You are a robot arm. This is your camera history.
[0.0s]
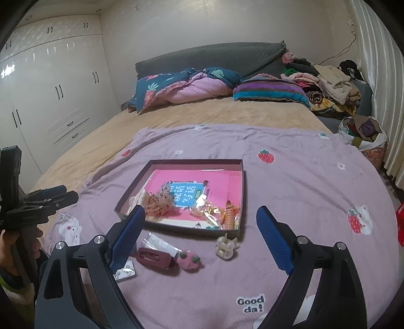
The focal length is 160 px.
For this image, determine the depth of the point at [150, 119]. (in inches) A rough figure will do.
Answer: About 43in
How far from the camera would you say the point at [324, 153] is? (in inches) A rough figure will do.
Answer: About 17in
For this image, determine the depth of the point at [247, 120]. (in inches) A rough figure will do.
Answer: About 30in
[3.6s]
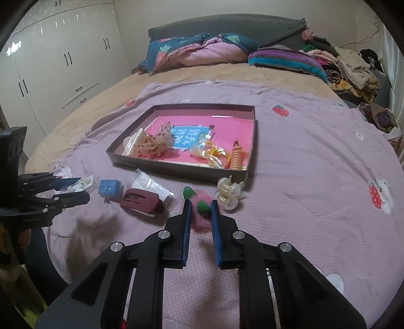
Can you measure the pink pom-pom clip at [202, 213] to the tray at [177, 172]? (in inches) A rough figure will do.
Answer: About 6in
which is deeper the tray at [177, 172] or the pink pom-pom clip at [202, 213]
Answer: The tray
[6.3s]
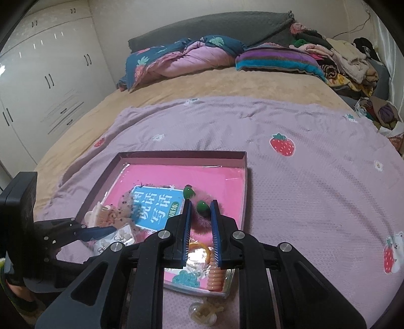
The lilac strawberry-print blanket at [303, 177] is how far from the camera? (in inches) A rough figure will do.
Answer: About 9in
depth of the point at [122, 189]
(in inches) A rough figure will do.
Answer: About 12in
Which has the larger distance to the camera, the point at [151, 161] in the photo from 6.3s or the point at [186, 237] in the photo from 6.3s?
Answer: The point at [151, 161] in the photo from 6.3s
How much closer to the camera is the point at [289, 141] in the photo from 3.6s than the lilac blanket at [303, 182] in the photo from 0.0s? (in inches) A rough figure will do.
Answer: 2in
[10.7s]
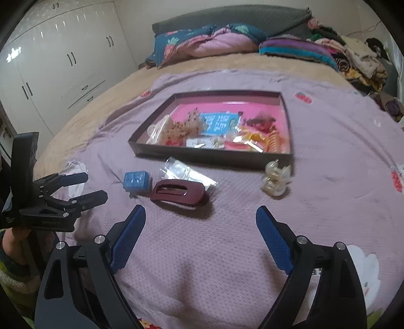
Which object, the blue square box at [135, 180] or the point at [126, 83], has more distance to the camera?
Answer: The point at [126, 83]
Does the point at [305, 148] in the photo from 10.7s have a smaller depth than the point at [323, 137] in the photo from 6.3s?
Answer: Yes
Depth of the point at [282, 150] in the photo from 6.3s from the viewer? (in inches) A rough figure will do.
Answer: About 11in
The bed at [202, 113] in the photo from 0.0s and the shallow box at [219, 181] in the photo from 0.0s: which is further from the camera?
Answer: The bed
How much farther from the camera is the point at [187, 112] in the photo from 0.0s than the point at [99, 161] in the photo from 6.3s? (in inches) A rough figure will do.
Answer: 26in
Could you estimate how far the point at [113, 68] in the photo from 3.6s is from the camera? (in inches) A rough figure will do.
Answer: About 78in
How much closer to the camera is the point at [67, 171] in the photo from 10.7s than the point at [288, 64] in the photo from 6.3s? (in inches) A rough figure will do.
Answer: 14in
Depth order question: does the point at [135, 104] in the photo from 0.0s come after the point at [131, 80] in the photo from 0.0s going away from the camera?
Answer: No
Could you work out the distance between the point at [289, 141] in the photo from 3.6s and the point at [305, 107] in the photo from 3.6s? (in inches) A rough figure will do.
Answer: About 9in
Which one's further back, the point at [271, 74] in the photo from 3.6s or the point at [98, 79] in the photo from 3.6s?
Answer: The point at [98, 79] in the photo from 3.6s
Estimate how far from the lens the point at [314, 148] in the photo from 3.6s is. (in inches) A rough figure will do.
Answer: About 10in
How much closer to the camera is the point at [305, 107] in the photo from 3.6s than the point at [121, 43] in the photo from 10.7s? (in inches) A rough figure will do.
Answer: 56in
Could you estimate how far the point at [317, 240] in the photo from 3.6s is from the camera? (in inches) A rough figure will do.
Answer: About 6in
